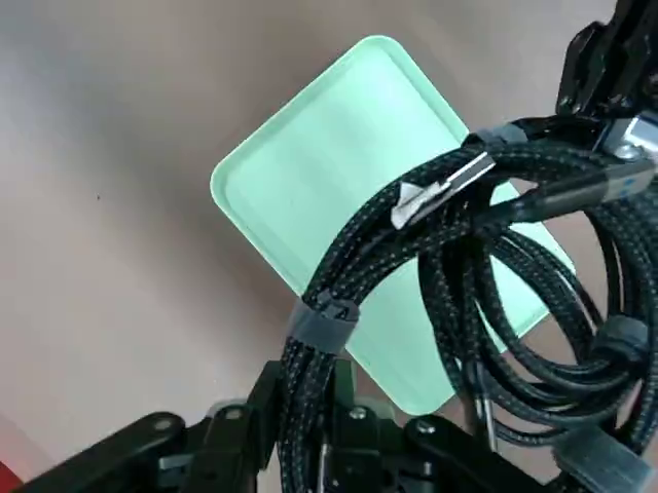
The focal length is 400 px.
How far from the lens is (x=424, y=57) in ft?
1.455

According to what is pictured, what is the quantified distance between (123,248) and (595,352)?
17.58 inches

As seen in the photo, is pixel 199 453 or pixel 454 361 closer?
pixel 199 453

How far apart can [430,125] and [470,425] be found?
37.2 cm

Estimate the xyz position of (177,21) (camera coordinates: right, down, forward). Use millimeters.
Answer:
(-166, -251, 428)

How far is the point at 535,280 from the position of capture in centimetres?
16.1

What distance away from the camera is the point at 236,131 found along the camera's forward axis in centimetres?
44.1

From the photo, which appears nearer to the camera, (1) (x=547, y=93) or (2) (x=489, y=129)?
(2) (x=489, y=129)

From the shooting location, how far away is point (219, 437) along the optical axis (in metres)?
0.097

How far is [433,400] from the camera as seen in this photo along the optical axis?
18.74 inches

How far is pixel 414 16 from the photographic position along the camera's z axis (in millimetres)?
440

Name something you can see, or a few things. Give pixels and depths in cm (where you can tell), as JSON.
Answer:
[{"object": "grey strap", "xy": [322, 328], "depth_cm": 12.2}, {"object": "cables", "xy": [380, 232]}]

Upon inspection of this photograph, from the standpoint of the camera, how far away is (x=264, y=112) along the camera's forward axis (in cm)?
44.1

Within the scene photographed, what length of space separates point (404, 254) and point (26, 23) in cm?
51.6

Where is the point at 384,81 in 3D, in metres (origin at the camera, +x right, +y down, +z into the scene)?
(0.059, -0.190, 0.441)

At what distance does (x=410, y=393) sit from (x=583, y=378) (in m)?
0.349

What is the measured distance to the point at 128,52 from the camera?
42.8 cm

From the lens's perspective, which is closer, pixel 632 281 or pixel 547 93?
pixel 632 281
